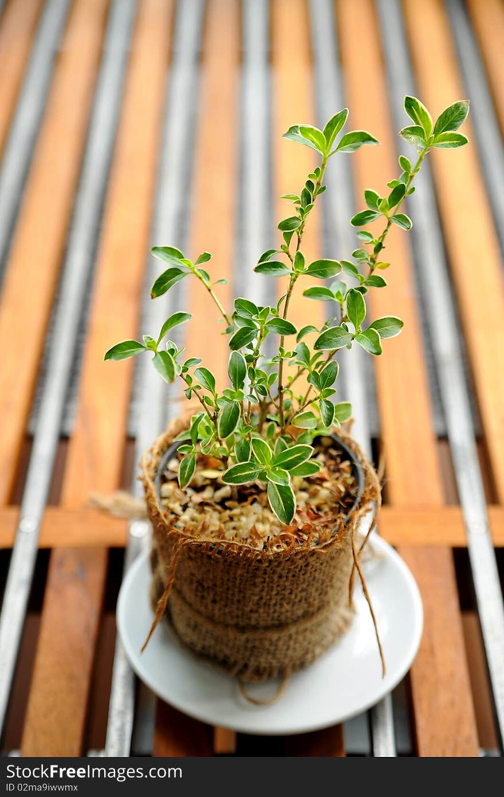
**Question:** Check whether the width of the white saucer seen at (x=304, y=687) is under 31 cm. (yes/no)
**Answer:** yes

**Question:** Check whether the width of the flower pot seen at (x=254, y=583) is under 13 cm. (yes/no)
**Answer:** yes

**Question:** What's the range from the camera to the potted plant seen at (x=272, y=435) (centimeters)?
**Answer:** 46 cm

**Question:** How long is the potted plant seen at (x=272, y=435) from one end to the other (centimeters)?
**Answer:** 24 cm

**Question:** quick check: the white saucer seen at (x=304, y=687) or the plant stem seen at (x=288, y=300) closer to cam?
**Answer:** the plant stem

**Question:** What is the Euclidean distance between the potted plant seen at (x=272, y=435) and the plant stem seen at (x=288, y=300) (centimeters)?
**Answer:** 8 cm

